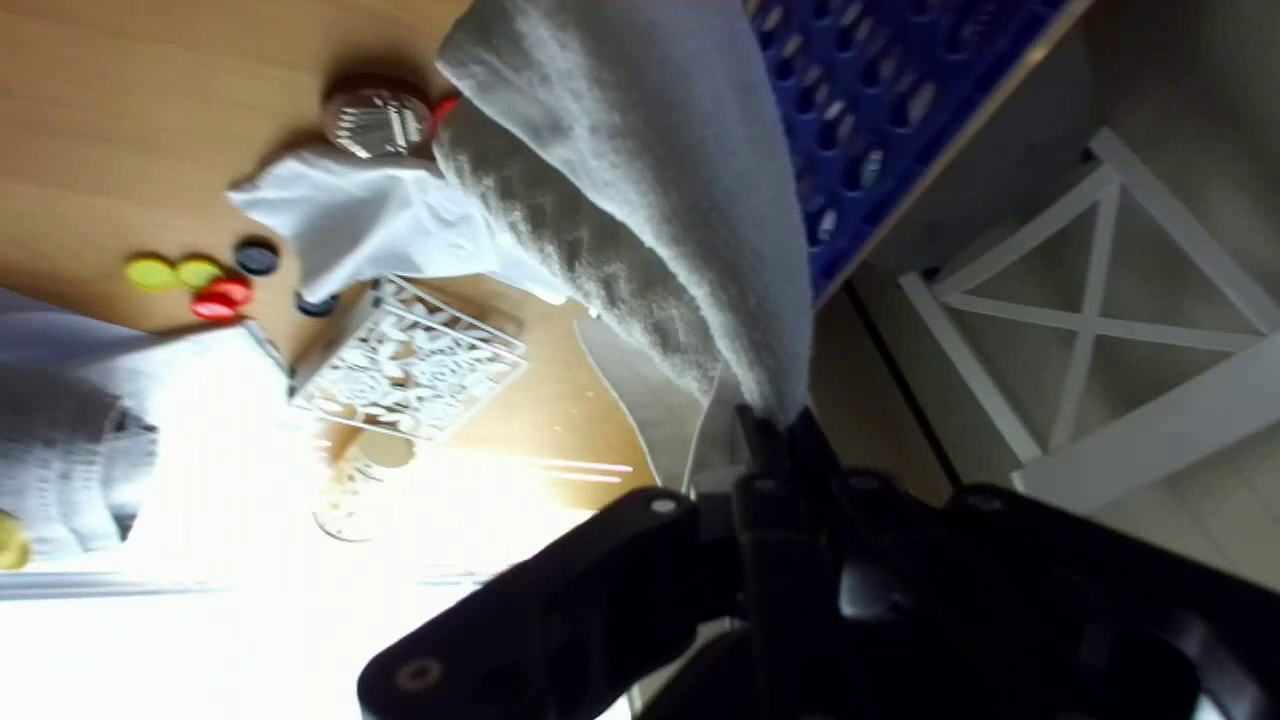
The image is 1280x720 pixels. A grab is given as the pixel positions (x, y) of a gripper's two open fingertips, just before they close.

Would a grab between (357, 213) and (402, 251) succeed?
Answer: No

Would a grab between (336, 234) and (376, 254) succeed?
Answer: Yes

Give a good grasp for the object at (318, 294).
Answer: [[325, 238], [373, 263]]

